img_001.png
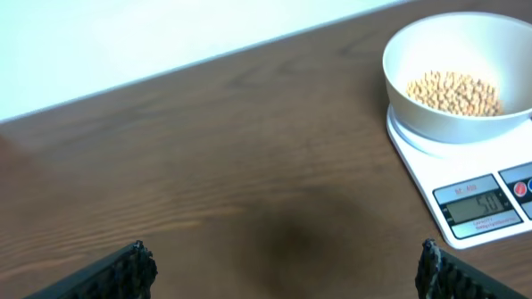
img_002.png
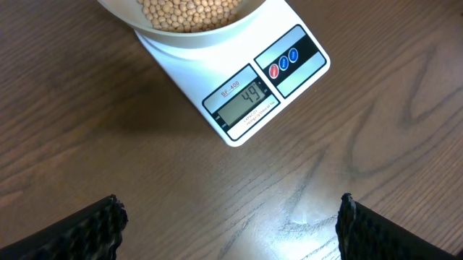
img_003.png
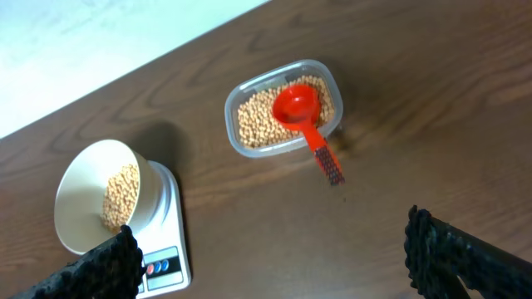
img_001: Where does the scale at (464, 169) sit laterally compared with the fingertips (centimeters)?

right: 18.9

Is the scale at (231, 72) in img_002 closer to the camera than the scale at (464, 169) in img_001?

yes

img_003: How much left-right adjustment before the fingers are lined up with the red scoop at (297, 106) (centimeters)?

right: 4.5

